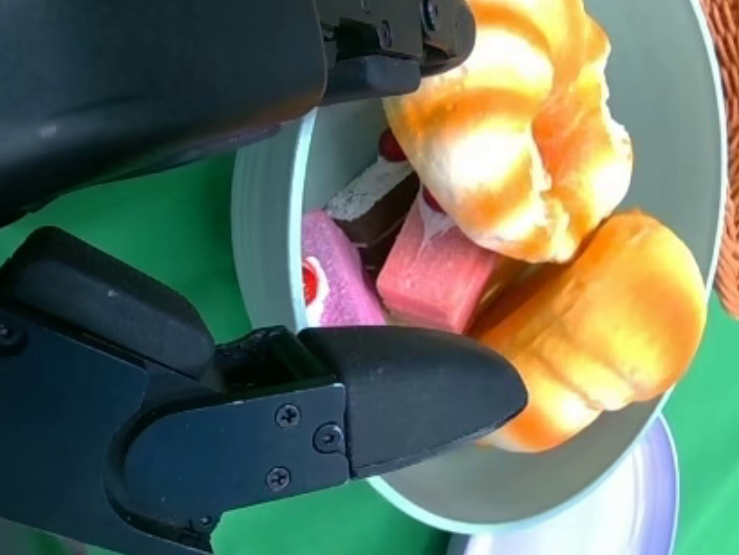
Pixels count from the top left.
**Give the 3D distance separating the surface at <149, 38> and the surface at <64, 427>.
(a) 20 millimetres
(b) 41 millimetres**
b

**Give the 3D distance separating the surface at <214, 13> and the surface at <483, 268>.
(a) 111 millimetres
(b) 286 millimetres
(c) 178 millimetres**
c

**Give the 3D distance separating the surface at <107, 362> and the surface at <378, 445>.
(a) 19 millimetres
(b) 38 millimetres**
b

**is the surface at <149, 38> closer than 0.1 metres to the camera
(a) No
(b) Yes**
b

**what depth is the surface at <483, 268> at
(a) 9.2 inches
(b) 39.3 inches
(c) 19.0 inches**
a

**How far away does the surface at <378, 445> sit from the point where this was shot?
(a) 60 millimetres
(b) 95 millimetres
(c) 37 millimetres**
b

